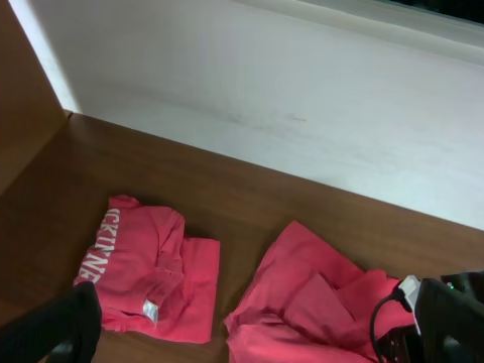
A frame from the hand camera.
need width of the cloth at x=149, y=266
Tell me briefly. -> About 22 cm across.
